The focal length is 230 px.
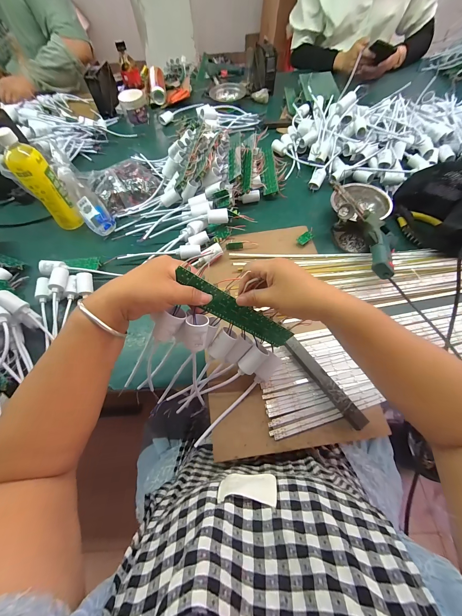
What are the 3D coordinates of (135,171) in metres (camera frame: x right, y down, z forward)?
(-0.249, -0.357, 0.612)

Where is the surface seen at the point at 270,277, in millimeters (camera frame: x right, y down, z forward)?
(47, -35, 276)

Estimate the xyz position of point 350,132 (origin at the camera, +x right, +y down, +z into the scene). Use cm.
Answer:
(31.9, -46.8, 62.3)

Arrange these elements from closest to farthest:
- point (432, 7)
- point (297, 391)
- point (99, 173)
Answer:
1. point (297, 391)
2. point (99, 173)
3. point (432, 7)

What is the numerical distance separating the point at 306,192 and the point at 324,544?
659 millimetres

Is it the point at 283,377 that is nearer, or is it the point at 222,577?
the point at 222,577

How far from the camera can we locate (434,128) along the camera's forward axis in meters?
0.614

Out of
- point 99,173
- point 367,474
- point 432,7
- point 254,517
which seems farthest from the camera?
point 432,7

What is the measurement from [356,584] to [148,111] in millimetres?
1188

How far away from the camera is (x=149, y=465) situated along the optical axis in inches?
18.68

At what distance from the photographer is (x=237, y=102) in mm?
842

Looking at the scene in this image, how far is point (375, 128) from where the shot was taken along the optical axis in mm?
613

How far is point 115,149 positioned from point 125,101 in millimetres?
191

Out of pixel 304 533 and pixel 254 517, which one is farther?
pixel 254 517

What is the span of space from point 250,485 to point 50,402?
0.212 meters

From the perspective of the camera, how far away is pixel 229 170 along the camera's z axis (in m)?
0.570

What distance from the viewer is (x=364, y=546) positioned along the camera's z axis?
0.592ft

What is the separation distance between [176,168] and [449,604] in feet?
2.495

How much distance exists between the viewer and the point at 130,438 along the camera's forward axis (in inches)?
28.23

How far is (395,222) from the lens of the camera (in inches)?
21.32

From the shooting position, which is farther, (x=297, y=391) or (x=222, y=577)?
(x=297, y=391)

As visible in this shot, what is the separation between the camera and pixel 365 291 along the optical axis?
1.476 feet

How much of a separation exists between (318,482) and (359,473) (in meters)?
0.266
